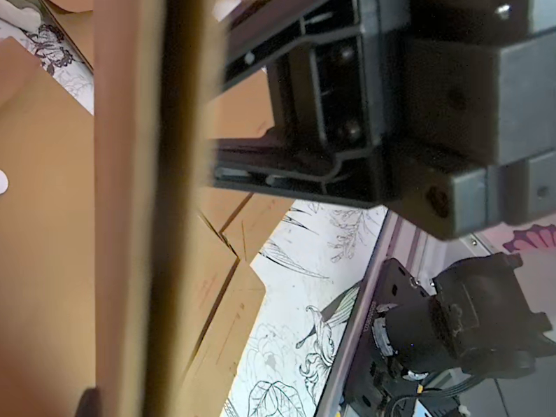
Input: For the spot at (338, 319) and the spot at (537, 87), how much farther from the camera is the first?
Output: Approx. 42.9 centimetres
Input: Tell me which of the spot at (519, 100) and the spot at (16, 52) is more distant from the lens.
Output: The spot at (16, 52)
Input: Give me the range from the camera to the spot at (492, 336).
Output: Approx. 48.4 centimetres
